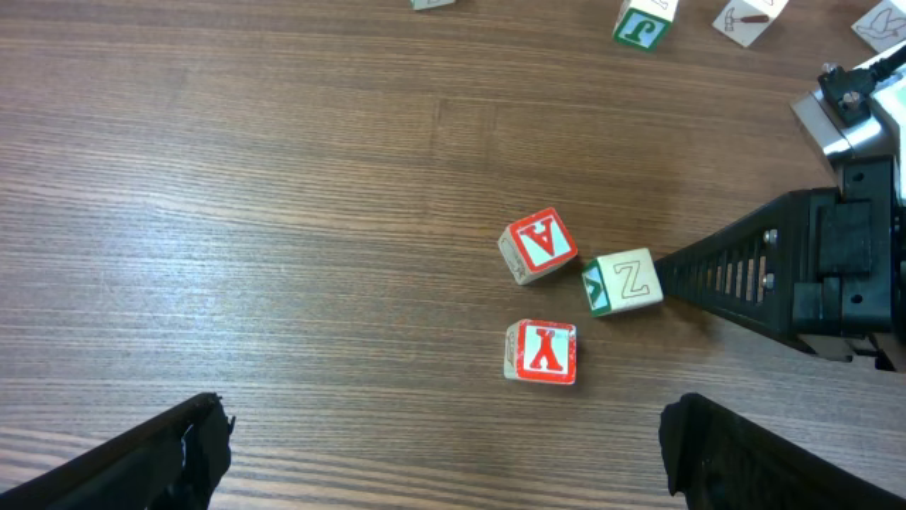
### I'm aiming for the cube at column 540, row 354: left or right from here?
I'd say right.

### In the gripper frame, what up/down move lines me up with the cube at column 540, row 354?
Shift 72 mm down.

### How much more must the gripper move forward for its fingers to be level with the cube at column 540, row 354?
112 mm forward.

